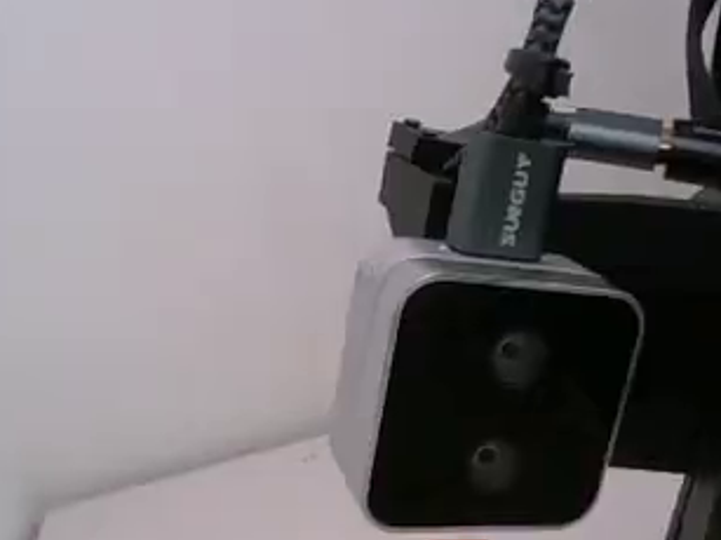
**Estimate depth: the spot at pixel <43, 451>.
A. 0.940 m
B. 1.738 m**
A

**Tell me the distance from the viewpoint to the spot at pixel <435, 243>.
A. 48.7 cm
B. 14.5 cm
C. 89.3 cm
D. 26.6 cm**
B

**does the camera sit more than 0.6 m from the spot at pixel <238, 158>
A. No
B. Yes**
B

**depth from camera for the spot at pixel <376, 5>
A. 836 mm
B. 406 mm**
A

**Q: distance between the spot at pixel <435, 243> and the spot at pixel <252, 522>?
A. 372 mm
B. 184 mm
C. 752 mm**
C

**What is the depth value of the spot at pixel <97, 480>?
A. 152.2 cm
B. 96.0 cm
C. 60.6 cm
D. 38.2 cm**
B

